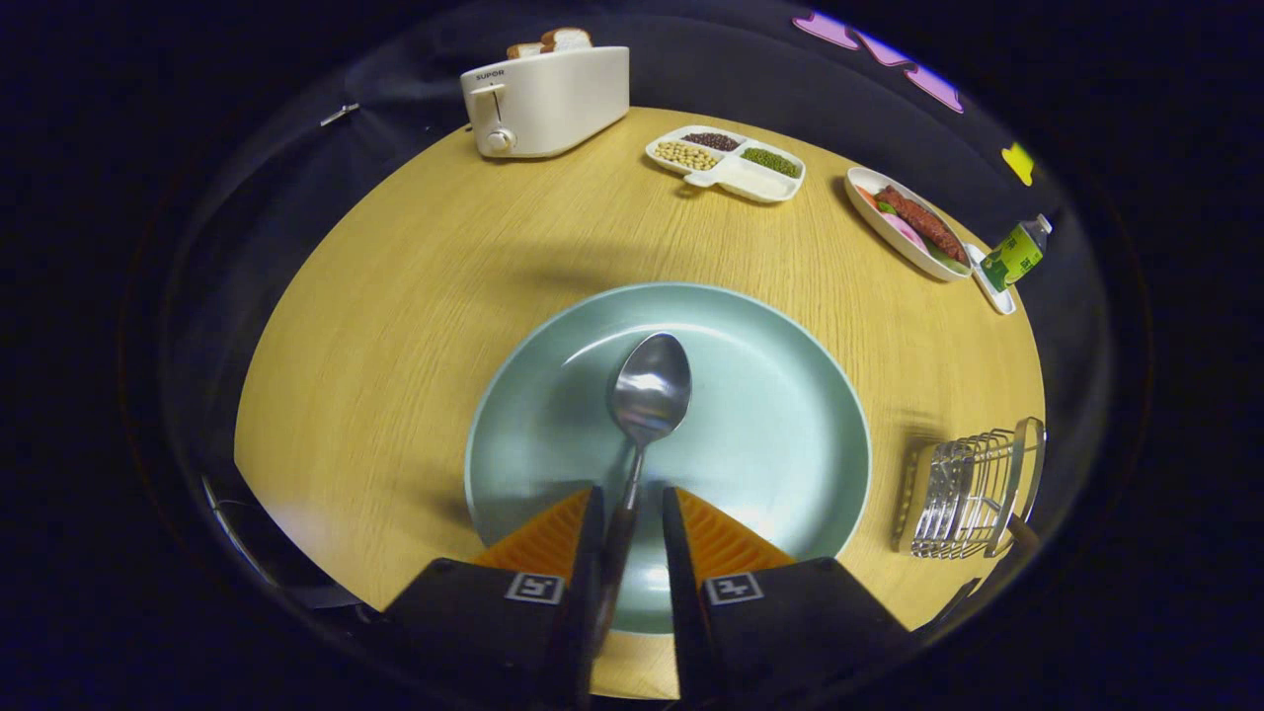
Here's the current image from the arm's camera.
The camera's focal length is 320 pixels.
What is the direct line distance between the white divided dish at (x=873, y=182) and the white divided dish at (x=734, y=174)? 24.6 centimeters
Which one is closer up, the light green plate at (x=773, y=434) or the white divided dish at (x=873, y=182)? The light green plate
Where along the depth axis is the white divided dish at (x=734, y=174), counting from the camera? 24.5 centimeters
